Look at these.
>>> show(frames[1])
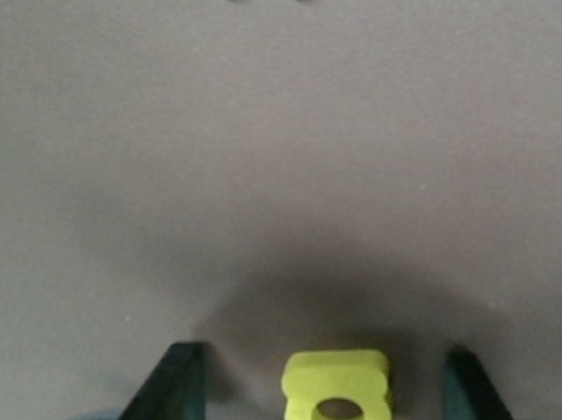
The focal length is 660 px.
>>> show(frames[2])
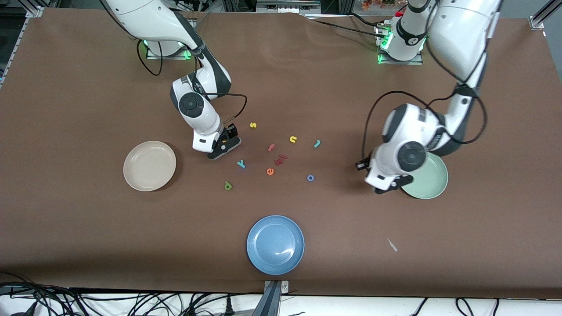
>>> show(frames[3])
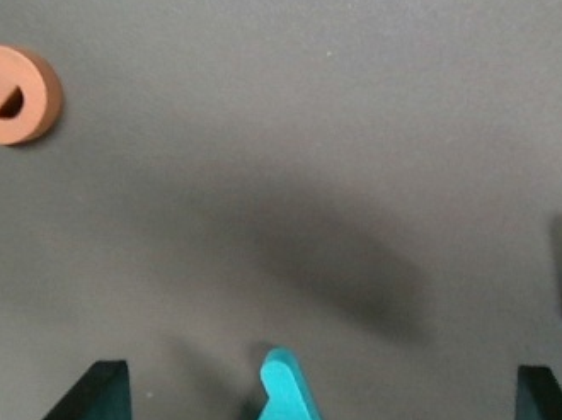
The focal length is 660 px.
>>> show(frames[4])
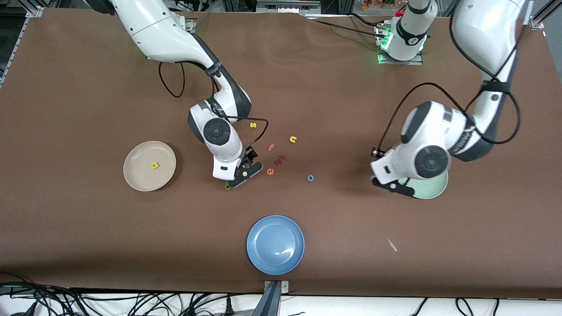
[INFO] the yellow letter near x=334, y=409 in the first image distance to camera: 15.8 centimetres
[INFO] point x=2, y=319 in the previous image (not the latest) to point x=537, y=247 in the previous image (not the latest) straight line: 15.0 centimetres
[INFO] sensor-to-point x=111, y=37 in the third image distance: 17.8 centimetres
